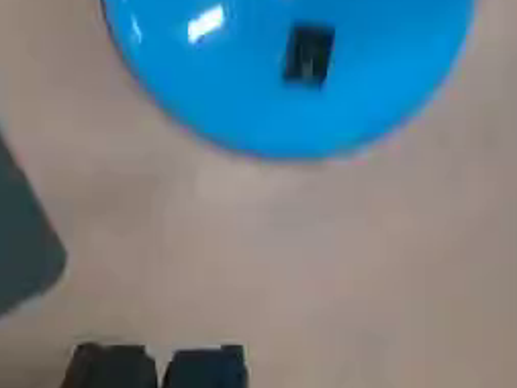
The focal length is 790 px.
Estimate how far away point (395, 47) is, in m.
0.289
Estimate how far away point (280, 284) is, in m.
0.286
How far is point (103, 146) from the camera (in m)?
0.278
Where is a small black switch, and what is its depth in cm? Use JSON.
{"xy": [307, 54], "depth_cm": 25.6}
